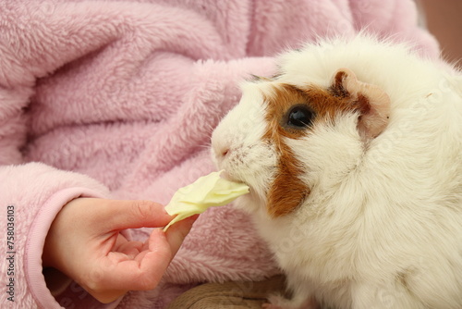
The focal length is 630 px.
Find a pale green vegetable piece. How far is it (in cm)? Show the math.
Pixel: (203, 196)
Endpoints: (165, 210), (243, 183)
Span in pixels = sqrt((243 - 165)^2 + (210 - 183)^2) = 83 px
True span: about 4.7 cm
Distance = focal length * true span / span in pixels = 630 * 4.7 / 83 = 35.7 cm
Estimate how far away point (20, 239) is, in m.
0.396
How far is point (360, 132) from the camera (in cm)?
36.1
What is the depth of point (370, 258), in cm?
34.5
